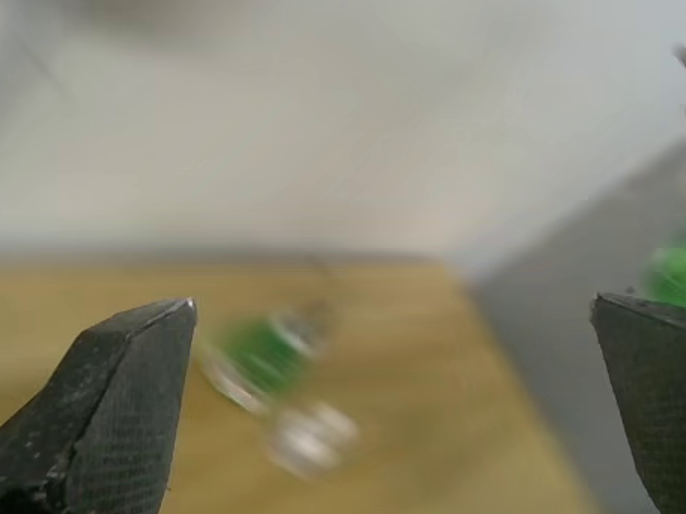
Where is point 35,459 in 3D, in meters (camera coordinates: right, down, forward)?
(-0.031, 0.020, 0.058)

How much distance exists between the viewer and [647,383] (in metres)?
0.084

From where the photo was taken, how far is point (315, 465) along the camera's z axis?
36.6 cm

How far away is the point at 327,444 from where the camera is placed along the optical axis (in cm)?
38.0

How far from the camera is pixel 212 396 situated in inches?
13.56

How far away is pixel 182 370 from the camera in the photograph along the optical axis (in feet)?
0.314

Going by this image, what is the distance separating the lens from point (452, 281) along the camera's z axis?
0.725m

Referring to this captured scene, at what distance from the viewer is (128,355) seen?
0.073m

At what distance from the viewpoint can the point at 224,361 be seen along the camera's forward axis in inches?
14.18
